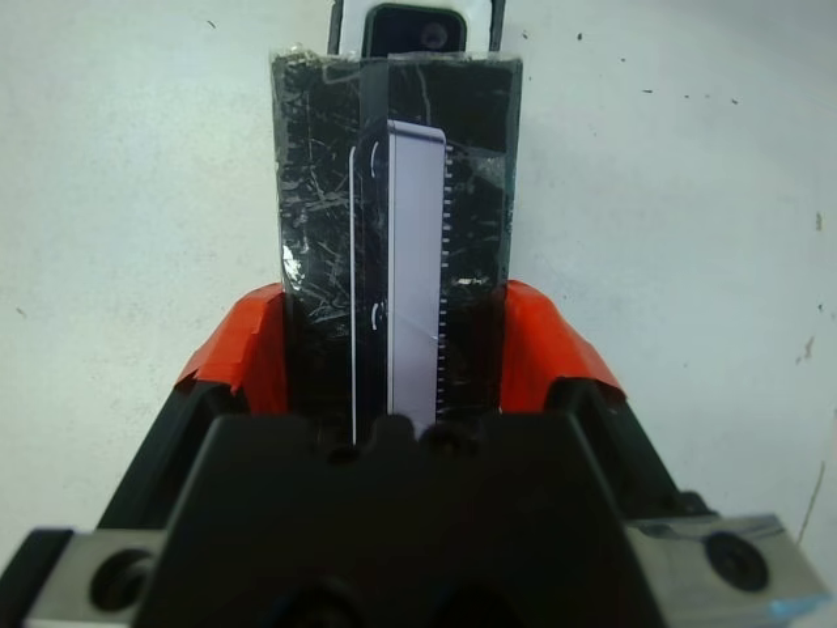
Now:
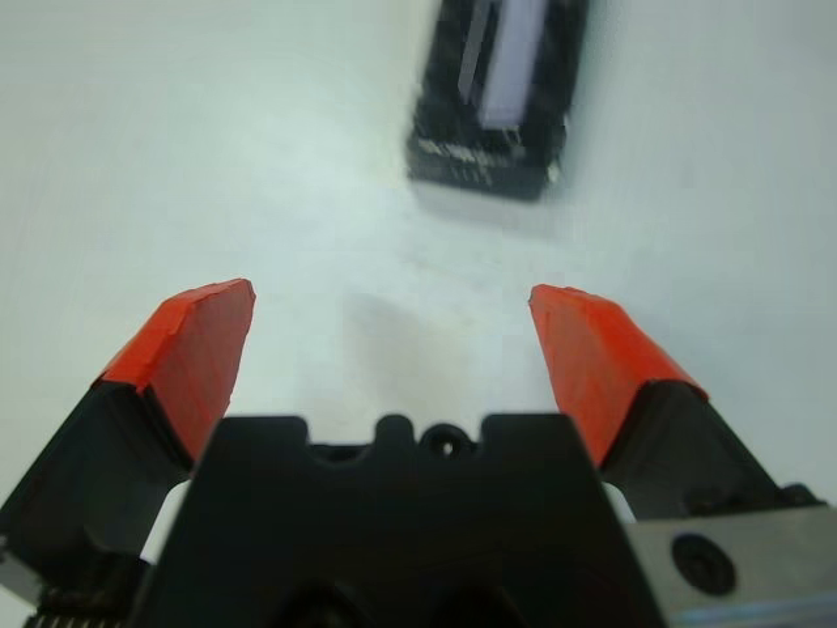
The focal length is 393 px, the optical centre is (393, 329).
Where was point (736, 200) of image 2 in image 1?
[663, 316]
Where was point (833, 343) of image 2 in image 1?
[756, 446]
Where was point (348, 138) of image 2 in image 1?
[205, 299]
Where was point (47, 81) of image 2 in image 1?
out of view
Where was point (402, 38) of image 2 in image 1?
[251, 144]
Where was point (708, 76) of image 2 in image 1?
[629, 169]
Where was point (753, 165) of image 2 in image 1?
[679, 272]
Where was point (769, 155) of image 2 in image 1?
[694, 257]
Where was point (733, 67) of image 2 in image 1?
[655, 152]
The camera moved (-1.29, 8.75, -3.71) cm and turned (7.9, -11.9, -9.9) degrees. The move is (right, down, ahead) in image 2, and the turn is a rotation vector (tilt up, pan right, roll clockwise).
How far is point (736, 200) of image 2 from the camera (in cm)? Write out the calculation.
Same point in image 1: (663, 316)
Lens distortion: small
With the camera's turn undone = (663, 316) rotated by (-7.9, 11.9, 9.9) degrees = (803, 438)
Disparity in y = 438 - 200 = 238 px
Pixels from centre = 438 - 329 = 109 px
Depth = (focal length * move down - pixels from centre * move ahead) / disparity = (393 * 8.75 - 109 * (-3.71)) / 238 = (3438.75 - (-404.39)) / 238 = 3843.14 / 238 = 16.1 cm
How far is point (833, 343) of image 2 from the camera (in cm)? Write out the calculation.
Same point in image 1: (756, 446)
Lens distortion: too large to triangulate
Estimated depth ~ 15.1 cm
